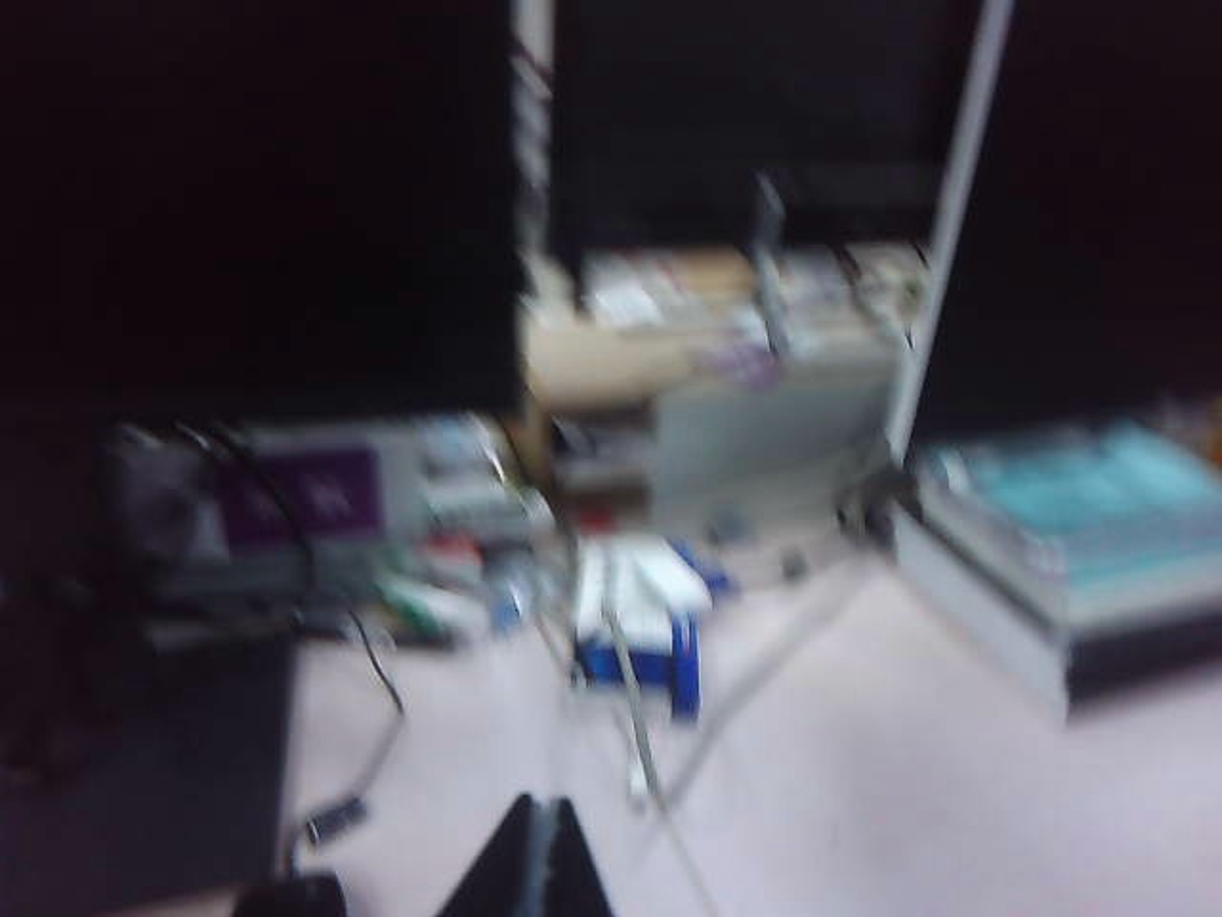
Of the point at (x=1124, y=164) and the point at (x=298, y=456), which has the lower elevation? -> the point at (x=298, y=456)
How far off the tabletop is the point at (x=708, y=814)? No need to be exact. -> 0 inches
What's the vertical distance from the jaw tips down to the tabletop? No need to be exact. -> 16 inches
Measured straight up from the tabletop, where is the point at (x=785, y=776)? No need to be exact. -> 0 inches
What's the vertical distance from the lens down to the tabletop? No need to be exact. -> 19 inches
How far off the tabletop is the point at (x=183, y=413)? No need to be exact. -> 11 inches
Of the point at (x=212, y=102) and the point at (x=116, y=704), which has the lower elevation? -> the point at (x=116, y=704)
